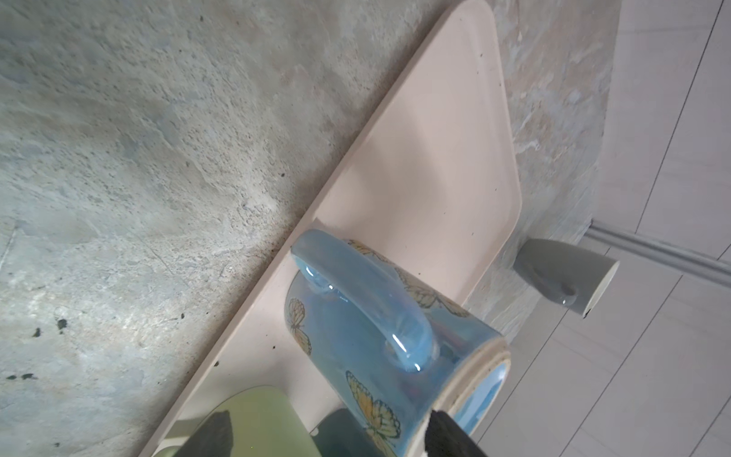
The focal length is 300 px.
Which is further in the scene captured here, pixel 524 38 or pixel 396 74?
pixel 524 38

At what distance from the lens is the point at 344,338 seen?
0.154 m

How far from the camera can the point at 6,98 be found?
0.087 meters

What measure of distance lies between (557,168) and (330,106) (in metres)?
0.399

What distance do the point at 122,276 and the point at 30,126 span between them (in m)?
0.063

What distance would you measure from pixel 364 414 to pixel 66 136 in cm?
16.4

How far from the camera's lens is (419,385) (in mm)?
129

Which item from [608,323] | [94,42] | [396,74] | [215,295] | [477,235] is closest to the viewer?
[94,42]

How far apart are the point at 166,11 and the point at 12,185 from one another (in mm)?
80

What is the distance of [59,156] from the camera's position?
10.0 centimetres

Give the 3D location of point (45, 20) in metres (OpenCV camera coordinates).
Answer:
(-0.102, -0.062, 0.089)

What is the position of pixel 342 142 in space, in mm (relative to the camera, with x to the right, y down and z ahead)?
(-16, -47, 187)

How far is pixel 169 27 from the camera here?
0.367ft

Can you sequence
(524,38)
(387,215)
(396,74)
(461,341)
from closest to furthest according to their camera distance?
(461,341) → (396,74) → (387,215) → (524,38)

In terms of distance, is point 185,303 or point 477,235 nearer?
point 185,303

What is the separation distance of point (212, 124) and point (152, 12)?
40mm

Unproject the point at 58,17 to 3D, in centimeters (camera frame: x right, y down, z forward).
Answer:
(-9.9, -6.3, 9.1)

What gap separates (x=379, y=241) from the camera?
24.4 centimetres

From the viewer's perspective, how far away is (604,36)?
389mm

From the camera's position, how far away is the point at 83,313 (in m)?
0.120

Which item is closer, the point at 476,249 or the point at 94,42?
the point at 94,42

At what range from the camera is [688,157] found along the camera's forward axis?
54.0cm

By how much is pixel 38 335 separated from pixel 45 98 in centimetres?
9.1
